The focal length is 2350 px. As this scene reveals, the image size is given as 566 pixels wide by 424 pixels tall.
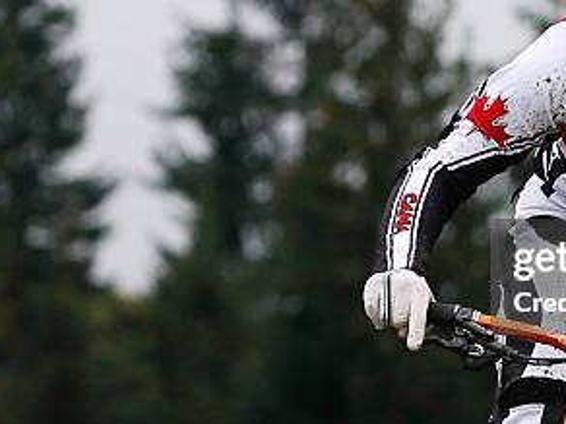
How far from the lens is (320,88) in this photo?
40.0 meters

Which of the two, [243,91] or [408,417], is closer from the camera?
[408,417]

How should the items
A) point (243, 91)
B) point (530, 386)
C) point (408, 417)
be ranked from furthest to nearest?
point (243, 91), point (408, 417), point (530, 386)

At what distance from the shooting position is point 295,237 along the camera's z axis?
39.0 m

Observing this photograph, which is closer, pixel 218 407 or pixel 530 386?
pixel 530 386

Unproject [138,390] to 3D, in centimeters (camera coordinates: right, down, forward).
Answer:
(-268, 332, 4406)

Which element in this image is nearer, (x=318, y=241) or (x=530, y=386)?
(x=530, y=386)

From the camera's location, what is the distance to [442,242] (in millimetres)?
36398

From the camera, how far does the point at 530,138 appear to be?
6.60 metres

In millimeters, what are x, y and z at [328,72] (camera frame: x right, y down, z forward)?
(812, -2492, 41978)

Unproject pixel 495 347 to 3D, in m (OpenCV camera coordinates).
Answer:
(0.53, 0.34, 5.88)

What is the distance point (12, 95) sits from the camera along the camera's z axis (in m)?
62.5

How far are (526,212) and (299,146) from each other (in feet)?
112

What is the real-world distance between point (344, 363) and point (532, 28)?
21.6 feet

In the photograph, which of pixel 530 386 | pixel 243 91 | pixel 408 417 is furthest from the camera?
pixel 243 91

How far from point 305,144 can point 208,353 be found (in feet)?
16.8

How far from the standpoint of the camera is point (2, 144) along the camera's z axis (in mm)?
62284

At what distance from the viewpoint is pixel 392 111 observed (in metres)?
37.4

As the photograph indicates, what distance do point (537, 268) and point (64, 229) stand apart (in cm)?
5573

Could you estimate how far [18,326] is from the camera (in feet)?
179

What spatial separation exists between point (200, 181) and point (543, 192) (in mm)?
50595

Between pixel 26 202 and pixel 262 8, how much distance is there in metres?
9.27

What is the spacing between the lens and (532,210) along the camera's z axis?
7.06 metres
